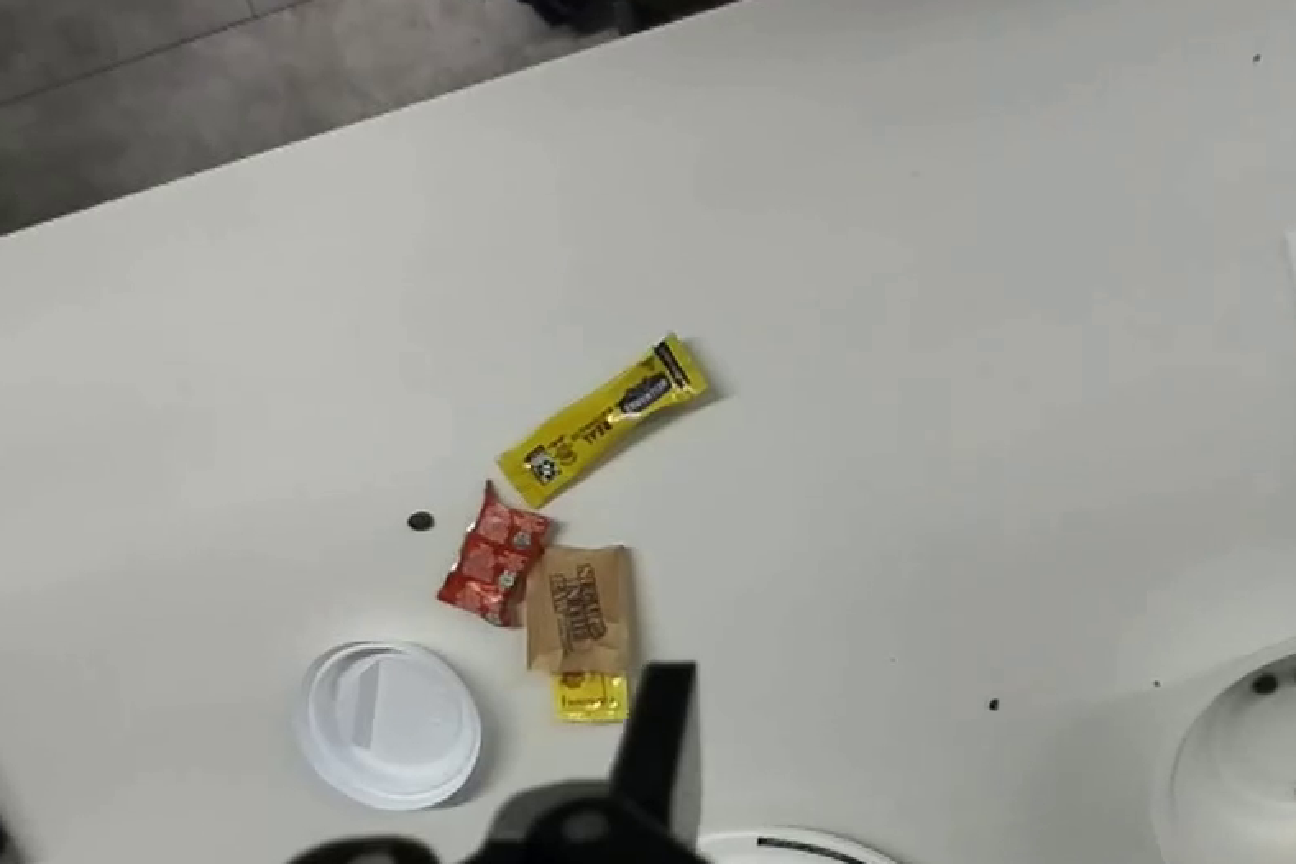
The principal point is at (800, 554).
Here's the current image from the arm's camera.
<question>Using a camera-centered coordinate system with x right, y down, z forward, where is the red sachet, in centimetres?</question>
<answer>(-14.3, 0.2, 56.4)</answer>
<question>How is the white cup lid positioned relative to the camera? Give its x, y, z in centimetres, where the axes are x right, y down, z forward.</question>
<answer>(-20.1, 8.6, 60.6)</answer>
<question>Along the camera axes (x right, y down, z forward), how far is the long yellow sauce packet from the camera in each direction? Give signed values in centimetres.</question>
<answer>(-8.7, -5.8, 53.5)</answer>
